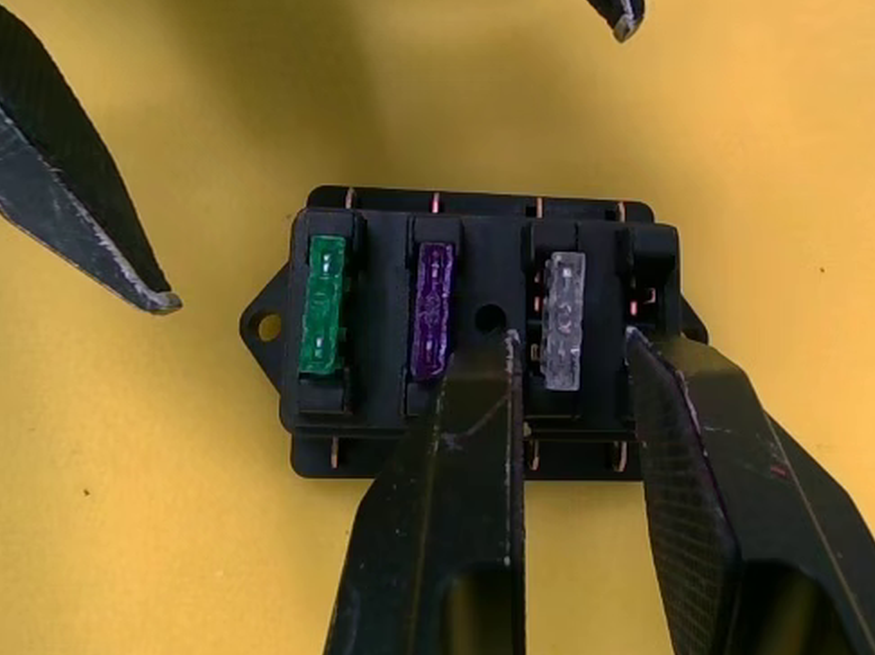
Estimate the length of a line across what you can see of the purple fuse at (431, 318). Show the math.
True size ≈ 2.2 cm
Edge pixels: (427, 381), (437, 242)
Size in the image = sqrt((437 - 427)^2 + (381 - 242)^2) = 139 px
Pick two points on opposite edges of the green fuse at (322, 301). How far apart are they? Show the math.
True size ≈ 2.2 cm
Edge pixels: (320, 377), (325, 236)
Size in the image = sqrt((325 - 320)^2 + (377 - 236)^2) = 141 px
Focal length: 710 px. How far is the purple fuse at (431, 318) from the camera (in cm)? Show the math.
Distance from the camera = focal length * true size / size in the image = 710 * 2.2 / 139 = 11.2 cm
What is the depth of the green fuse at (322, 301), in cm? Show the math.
Distance from the camera = focal length * true size / size in the image = 710 * 2.2 / 141 = 11.1 cm
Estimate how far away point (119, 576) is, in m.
0.115
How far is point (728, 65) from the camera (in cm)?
14.9
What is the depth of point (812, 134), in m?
0.148
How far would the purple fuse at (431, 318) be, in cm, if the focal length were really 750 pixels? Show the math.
Distance from the camera = focal length * true size / size in the image = 750 * 2.2 / 139 = 11.9 cm
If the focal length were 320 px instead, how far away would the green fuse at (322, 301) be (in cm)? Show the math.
Distance from the camera = focal length * true size / size in the image = 320 * 2.2 / 141 = 5.0 cm
